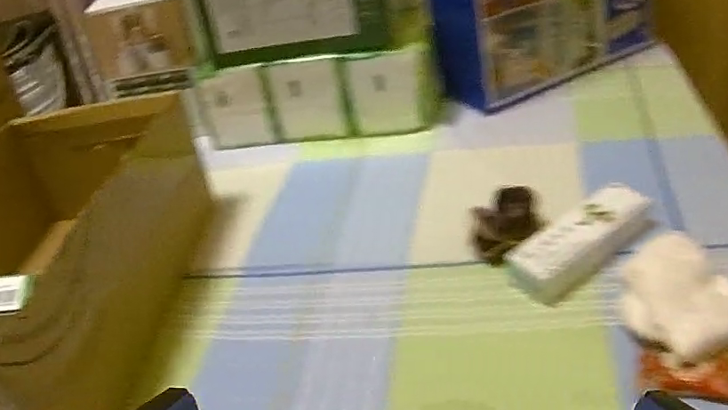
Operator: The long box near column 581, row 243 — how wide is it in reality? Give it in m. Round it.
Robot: 0.05 meters
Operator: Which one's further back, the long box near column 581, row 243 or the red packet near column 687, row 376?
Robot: the long box
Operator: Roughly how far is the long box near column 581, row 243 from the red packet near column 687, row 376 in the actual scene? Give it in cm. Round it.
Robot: 14 centimeters
